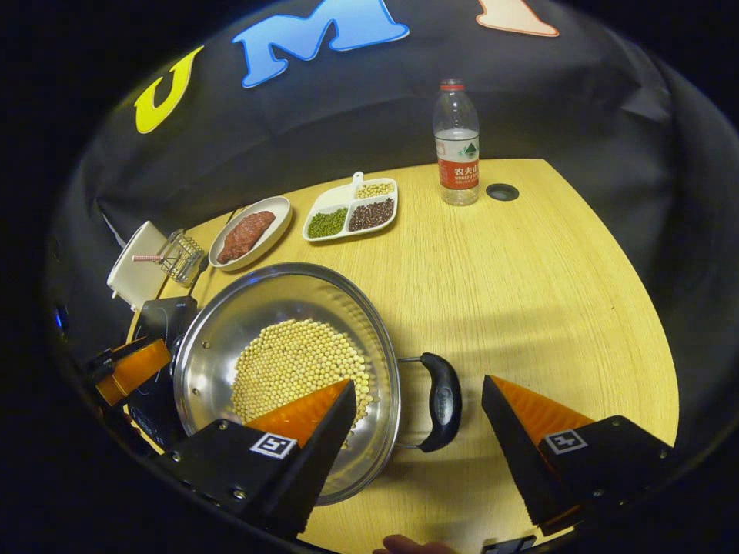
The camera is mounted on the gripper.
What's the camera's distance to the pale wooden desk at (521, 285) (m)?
Looking through the camera, the pale wooden desk at (521, 285) is about 0.231 m away.
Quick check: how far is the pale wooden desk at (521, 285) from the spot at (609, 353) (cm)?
The vector from the pale wooden desk at (521, 285) to the spot at (609, 353) has a length of 13.4 cm.
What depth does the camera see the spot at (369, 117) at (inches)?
From the viewpoint of this photo, the spot at (369, 117) is 15.0 in away.
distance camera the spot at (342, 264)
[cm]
The camera is separated from the spot at (342, 264) by 33.9 cm.
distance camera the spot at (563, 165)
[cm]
The spot at (563, 165) sits 36.3 cm from the camera.
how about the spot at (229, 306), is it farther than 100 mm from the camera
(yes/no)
Yes
